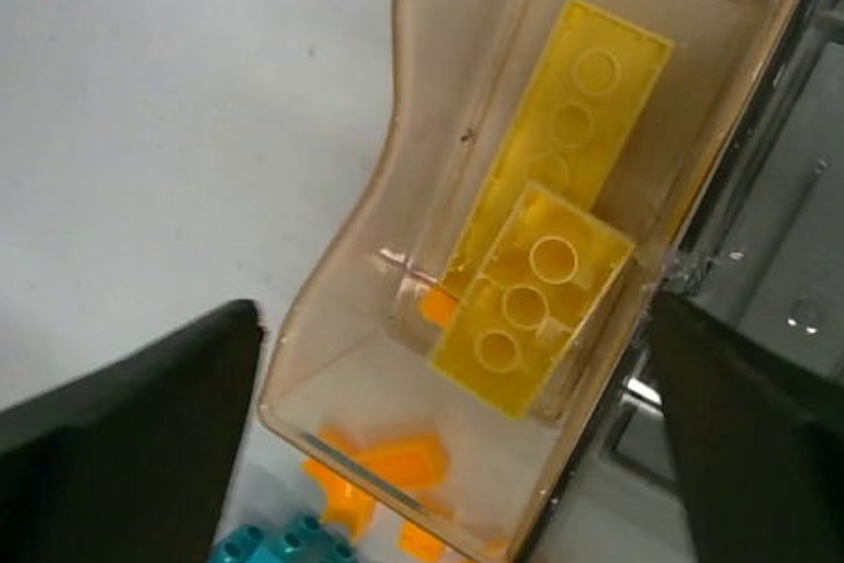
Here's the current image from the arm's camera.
Question: Compute the depth of the small yellow lego at 556,259 in camera coordinates.
Answer: 7.5in

Question: What's the actual width across the small yellow lego at 556,259?
Answer: 1.2in

